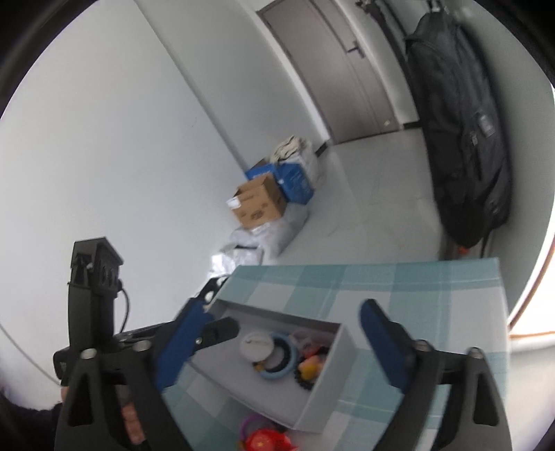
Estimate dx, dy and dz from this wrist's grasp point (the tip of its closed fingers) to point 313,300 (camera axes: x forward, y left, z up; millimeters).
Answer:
(147, -40, -43)

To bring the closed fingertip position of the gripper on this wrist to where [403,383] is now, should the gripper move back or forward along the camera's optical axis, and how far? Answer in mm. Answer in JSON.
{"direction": "back", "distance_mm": 74}

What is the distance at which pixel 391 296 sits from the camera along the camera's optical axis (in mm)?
219

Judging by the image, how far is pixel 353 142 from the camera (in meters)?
2.111

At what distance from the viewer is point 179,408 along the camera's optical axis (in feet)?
0.674

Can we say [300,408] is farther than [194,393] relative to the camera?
No

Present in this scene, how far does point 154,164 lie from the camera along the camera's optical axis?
911 mm

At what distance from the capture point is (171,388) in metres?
0.240

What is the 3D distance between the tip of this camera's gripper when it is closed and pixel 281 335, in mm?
128

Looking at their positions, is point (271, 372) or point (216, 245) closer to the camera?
point (271, 372)

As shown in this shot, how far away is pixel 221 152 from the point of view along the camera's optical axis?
123.5 centimetres

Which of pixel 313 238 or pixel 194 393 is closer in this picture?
pixel 194 393

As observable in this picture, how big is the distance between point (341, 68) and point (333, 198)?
1.567m

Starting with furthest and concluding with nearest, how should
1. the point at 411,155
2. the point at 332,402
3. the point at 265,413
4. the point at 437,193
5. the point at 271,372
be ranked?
the point at 411,155 → the point at 437,193 → the point at 271,372 → the point at 265,413 → the point at 332,402

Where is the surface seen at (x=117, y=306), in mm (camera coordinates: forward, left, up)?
(756, 784, -313)

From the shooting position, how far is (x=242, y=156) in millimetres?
1400

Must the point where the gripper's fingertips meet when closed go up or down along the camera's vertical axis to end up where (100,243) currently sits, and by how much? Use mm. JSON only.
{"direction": "up", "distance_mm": 35}

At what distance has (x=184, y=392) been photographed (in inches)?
8.95

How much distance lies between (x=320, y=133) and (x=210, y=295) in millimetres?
2169

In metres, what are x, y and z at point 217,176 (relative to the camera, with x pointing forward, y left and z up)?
(1.216, 0.396, 0.392)

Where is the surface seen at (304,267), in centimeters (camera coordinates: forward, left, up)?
(33.6, -3.3, -4.3)

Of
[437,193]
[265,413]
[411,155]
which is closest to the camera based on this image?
[265,413]

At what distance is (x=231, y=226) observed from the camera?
129.4cm

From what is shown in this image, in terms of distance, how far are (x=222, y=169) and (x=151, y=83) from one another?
0.745 m

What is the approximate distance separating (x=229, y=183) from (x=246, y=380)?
4.032 feet

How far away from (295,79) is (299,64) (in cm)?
19.9

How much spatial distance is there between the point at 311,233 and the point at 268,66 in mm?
1776
